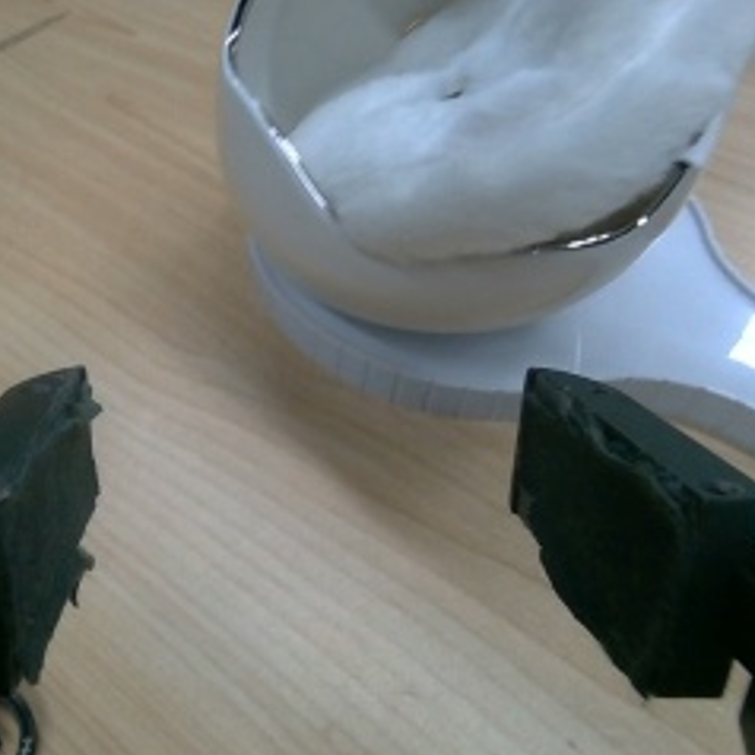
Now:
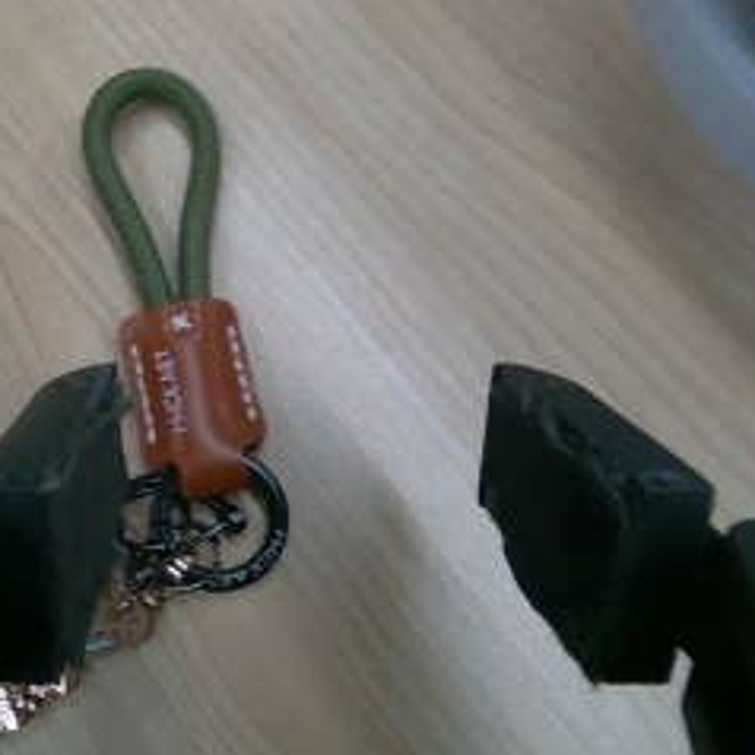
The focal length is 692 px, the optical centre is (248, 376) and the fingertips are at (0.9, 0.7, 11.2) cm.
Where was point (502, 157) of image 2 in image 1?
[175, 405]
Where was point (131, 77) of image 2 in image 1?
out of view
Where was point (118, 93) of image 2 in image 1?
out of view
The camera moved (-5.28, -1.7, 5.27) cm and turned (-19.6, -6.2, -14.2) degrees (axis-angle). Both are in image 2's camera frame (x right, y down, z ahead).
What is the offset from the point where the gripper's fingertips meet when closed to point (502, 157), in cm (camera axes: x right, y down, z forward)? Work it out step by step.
Match in image 1: (175, 405)
Lens distortion: small
Corrected for the turn = (175, 405) rotated by (19.6, 6.2, 14.2) degrees = (274, 154)
Shift in x = 274 − 502 = -228 px
Pixels from centre = 274 − 248 = 26 px
Depth = (focal length × move right − pixels from centre × move ahead) / shift = (692 × (-5.28) − 26 × 5.27) / (-228) = (-3653.76 − 137.02) / (-228) = -3790.78 / (-228) = 16.6 cm
Right of the camera = (x − centre x) × depth / focal length = (502 − 248) × 16.6 / 692 = 6.1 cm
Down from the camera = (y − centre y) × depth / focal length = (157 − 376) × 16.6 / 692 = -5.3 cm
From the fingertips = (right, down, depth) − fingertips = (6.1, -5.3, 16.6) − (0.9, 0.7, 11.2) = (5.2, -6.0, 5.4) cm
Between the fingers? no
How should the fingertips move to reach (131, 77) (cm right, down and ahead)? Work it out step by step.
Match in image 1: out of view, so can't triangulate
Depth ≈ 16.6 cm
Right of the camera = (x − centre x) × depth / focal length = (131 − 248) × 16.6 / 692 = -2.8 cm
Down from the camera = (y − centre y) × depth / focal length = (77 − 376) × 16.6 / 692 = -7.2 cm
From the fingertips = (right, down, depth) − fingertips = (-2.8, -7.2, 16.6) − (0.9, 0.7, 11.2) = (-3.7, -7.9, 5.4) cm
Between the fingers? no
